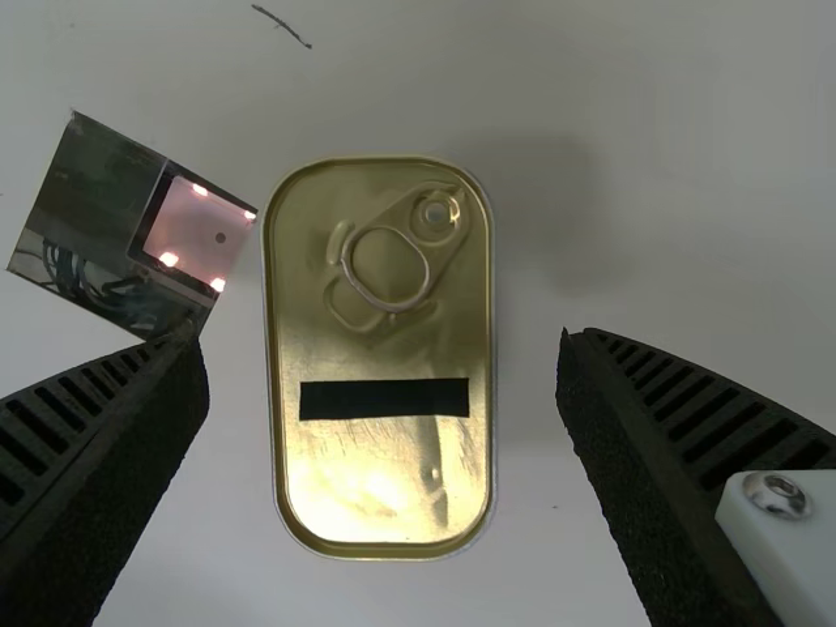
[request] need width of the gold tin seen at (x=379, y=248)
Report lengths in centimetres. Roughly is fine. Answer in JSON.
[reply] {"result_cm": 6}
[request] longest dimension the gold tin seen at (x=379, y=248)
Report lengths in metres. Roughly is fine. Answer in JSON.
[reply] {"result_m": 0.10}
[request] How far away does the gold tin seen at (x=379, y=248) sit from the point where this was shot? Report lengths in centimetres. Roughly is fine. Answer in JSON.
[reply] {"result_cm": 12}
